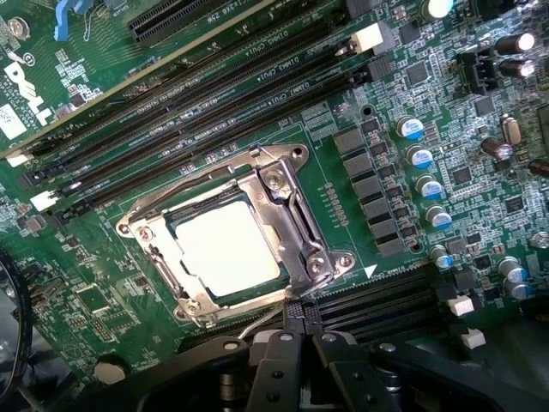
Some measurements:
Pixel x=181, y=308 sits 7 inches from the camera.
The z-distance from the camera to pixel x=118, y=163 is 6 inches.
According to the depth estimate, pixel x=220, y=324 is 7 inches from the camera.
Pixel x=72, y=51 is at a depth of 5 inches.
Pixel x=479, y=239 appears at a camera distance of 6 inches.
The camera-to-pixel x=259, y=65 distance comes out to 5 inches.
